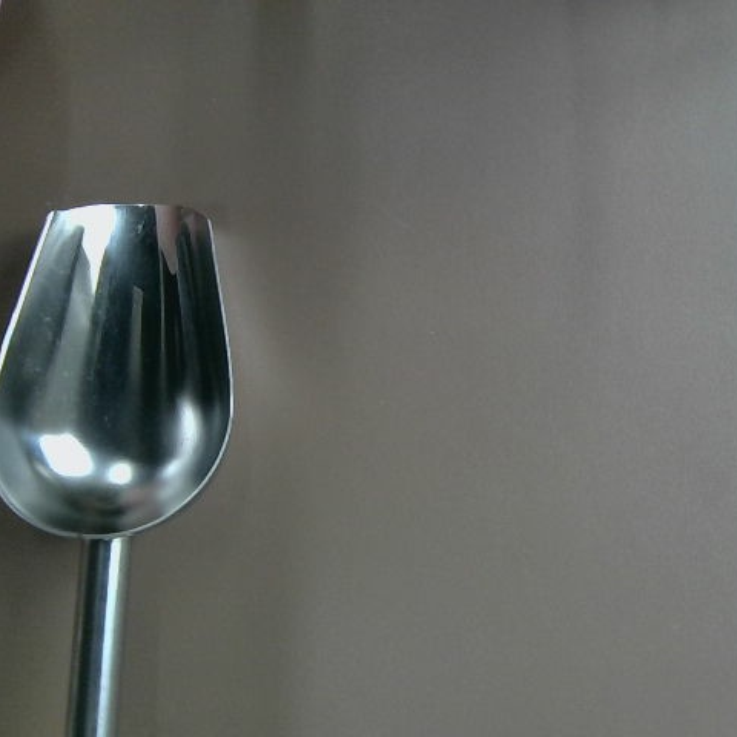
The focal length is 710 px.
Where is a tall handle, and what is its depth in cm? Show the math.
Position in the image: (103, 556)
Edge pixels: (76, 635), (122, 639)
Size in pixels = sqrt((122 - 76)^2 + (639 - 635)^2) = 46 px
Actual size: about 1.7 cm
Distance from the camera = focal length * actual size / size in pixels = 710 * 1.7 / 46 = 26.2 cm
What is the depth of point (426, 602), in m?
0.324
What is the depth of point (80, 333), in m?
0.301
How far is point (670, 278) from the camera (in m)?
0.338
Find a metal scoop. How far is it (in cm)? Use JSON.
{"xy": [106, 421], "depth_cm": 30.0}
